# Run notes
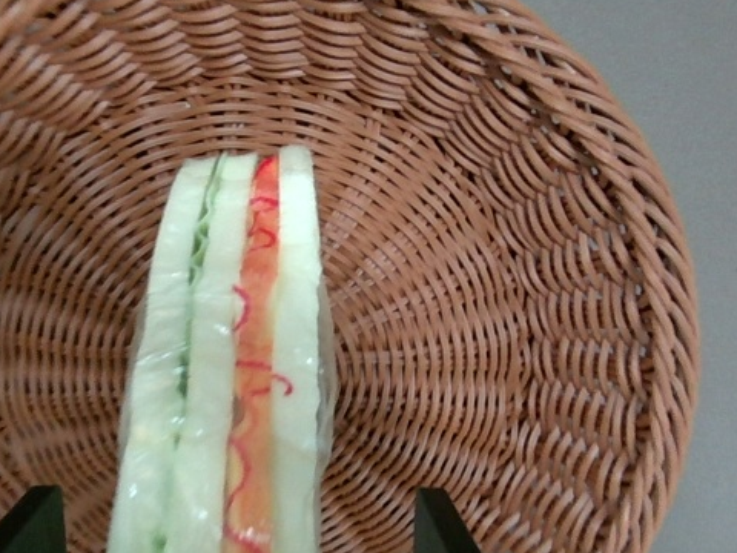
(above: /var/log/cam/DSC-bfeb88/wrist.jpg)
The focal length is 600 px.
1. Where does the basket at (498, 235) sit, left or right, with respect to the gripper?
To grasp the basket at (498, 235), the jaws have to slide right.
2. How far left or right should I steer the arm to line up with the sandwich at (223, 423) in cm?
To line the gripper up with the sandwich at (223, 423), it needs to move 0.4 centimetres left.
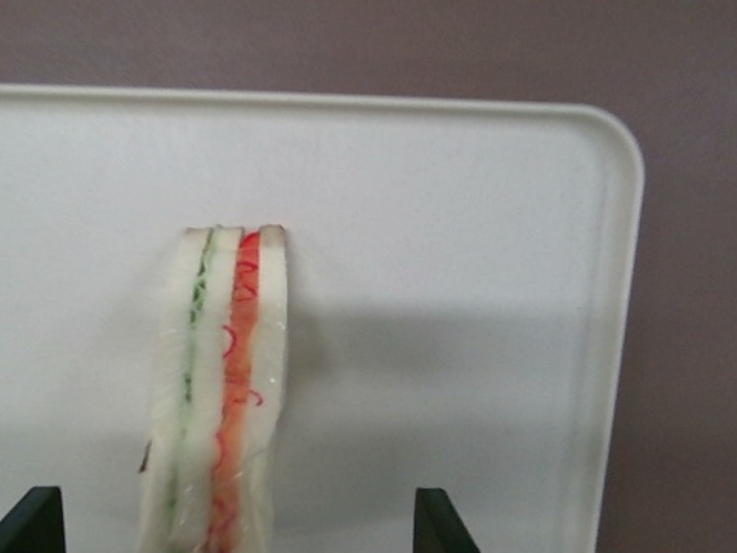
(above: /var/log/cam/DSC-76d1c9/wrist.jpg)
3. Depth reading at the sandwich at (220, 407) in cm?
The estimated depth of the sandwich at (220, 407) from the camera is 21.3 centimetres.
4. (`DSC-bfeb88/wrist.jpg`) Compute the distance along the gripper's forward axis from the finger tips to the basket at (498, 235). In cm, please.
Moving straight along its axis, the tool tip reaches the level of the basket at (498, 235) after 7.2 centimetres.
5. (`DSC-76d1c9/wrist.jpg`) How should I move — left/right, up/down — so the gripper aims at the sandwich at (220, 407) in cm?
In the plane normal to the approach direction, the tool must move to align with the sandwich at (220, 407) by 1.2 centimetres left and 0.8 centimetres up.
